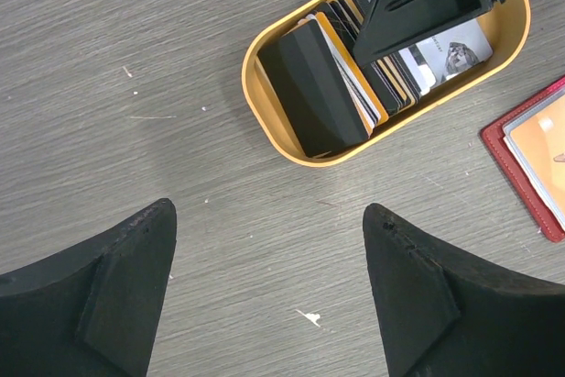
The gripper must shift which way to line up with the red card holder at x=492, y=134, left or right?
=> right
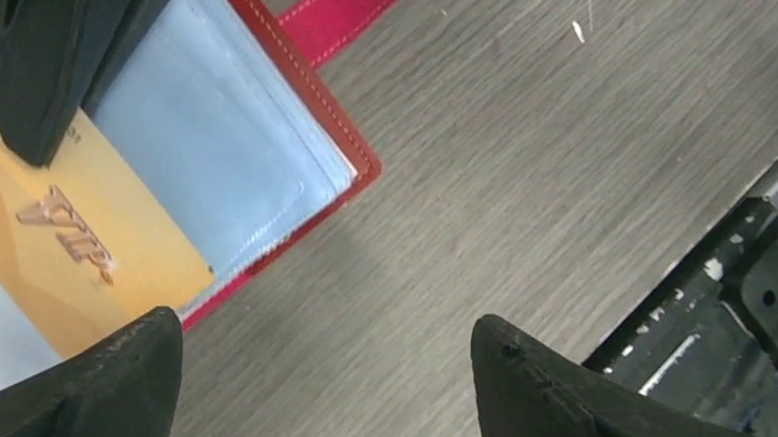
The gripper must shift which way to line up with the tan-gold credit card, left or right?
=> left
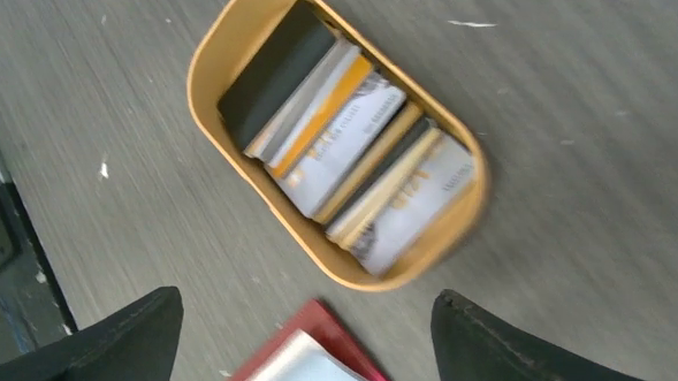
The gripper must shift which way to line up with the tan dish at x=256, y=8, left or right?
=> left
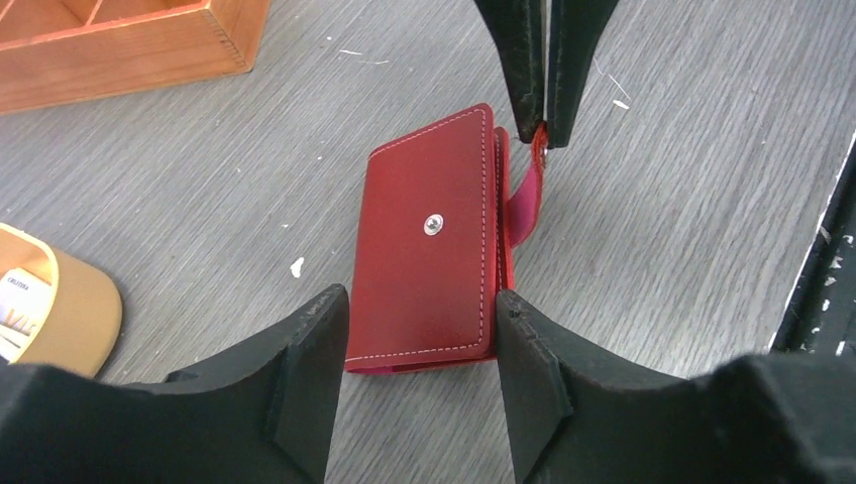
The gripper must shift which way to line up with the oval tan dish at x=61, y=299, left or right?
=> left
